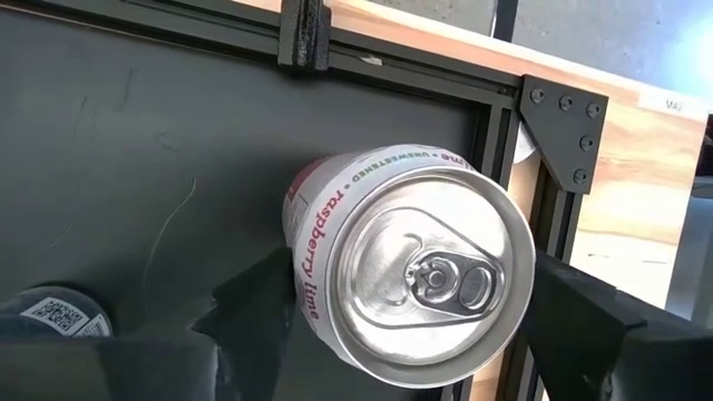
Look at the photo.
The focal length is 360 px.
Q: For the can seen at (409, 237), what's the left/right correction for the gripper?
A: 0.001 metres right to line up with the can seen at (409, 237).
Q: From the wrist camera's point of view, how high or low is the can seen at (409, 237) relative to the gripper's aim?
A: A correction of 0.018 metres up.
